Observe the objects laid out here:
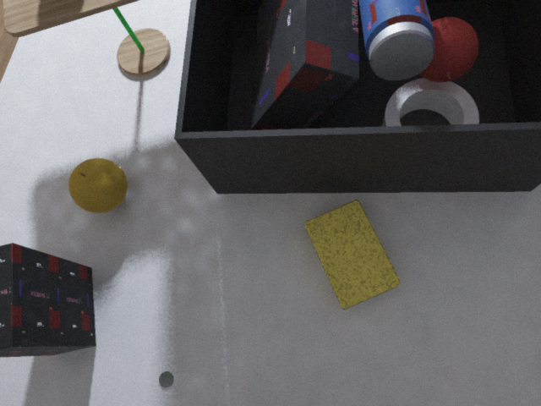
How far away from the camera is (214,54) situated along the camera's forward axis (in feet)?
1.831

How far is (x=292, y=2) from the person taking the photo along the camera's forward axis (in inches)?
19.73

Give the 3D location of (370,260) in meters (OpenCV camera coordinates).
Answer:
(0.118, 0.067, 0.512)

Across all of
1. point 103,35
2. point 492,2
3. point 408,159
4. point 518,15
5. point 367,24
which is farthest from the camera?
point 103,35

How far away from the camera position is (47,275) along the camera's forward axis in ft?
1.599

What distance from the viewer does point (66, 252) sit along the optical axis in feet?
1.969

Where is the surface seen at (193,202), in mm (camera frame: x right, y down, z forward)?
(-106, -1, 596)

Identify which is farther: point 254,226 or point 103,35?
point 103,35

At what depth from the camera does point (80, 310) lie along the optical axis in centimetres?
53.7

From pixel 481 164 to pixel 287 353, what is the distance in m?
0.307

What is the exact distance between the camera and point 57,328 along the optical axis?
0.482 meters

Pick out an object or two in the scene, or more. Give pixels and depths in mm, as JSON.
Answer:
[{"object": "jar", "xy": [397, 37], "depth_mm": 393}, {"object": "sponge", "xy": [352, 254], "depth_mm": 517}, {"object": "coin", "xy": [166, 379], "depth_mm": 527}, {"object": "box", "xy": [44, 304], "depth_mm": 470}]

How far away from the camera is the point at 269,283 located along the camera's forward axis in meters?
0.548

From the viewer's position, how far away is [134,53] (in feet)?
2.230

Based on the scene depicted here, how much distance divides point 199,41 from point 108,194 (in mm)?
225

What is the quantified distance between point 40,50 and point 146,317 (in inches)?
19.15

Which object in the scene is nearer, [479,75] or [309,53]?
[309,53]

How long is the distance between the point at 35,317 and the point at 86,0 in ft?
1.211
